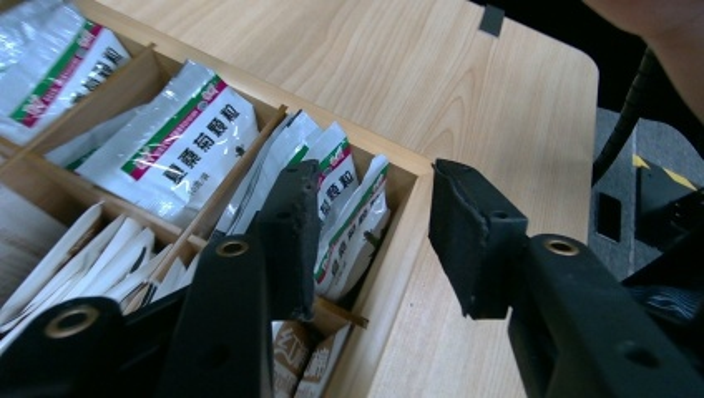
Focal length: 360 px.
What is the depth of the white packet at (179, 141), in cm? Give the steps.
True size ≈ 6.4 cm
Edge pixels: (130, 199), (227, 86)
Size in the image = √((227 − 130)² + (199 − 86)²) = 149 px
Distance = focal length × true size ÷ size in the image = 360 × 6.4 ÷ 149 = 15.5 cm
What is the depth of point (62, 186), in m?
0.14
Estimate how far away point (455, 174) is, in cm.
9.9
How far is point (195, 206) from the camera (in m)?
0.15
